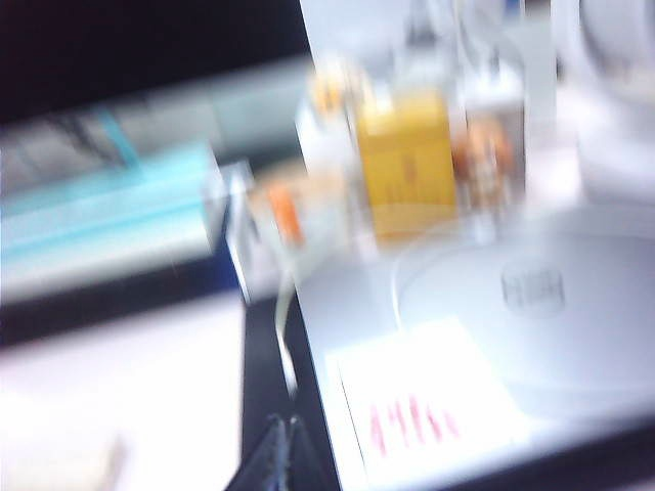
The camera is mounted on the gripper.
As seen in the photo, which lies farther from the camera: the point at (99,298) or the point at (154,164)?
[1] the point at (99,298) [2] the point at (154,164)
[2] the point at (154,164)
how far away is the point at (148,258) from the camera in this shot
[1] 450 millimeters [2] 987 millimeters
[1] 450 millimeters
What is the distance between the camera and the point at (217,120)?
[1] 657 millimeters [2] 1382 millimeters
[1] 657 millimeters
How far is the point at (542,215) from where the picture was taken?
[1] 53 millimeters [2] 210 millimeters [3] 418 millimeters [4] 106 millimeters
[3] 418 millimeters
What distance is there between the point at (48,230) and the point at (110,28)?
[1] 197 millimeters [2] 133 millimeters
[1] 197 millimeters
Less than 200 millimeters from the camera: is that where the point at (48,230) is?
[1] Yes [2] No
[2] No
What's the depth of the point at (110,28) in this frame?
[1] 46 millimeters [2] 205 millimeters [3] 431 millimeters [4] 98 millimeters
[3] 431 millimeters
